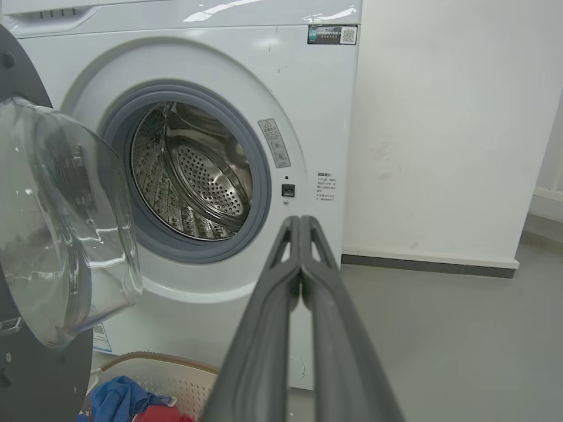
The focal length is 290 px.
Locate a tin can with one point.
not in the image
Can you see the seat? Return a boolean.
false
Tell me if the surface at (x=190, y=32) is farther away than the uncovered steel drum. Return a boolean.
false
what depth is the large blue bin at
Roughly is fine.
not in the image
